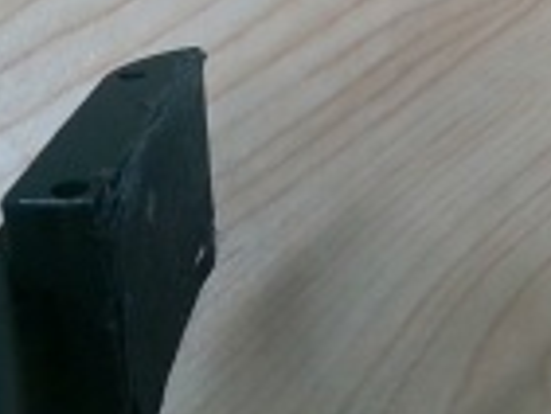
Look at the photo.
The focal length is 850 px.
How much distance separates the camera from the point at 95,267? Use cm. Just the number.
7.8

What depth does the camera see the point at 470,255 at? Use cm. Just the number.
12.3

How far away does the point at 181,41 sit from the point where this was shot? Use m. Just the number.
0.139

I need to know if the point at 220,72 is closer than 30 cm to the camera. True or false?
true

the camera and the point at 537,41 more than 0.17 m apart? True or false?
false

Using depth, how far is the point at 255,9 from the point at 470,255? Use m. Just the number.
0.054

